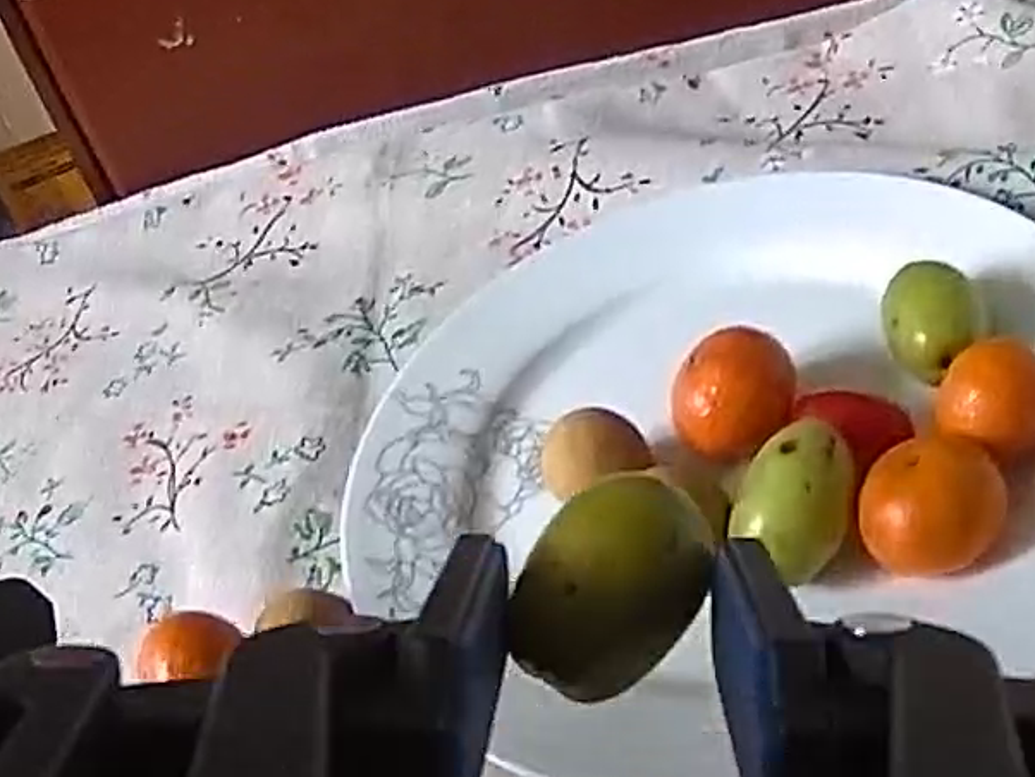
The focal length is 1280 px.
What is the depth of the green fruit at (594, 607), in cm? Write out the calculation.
Real size: about 2.6 cm
Edges: (543, 680), (679, 489)
Apparent size = sqrt((679 - 543)^2 + (680 - 489)^2) = 234 px
Depth = focal length * real size / apparent size = 1280 * 2.6 / 234 = 14.2 cm
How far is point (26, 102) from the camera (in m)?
0.627
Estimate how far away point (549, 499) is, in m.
0.327
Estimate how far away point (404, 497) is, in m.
0.329
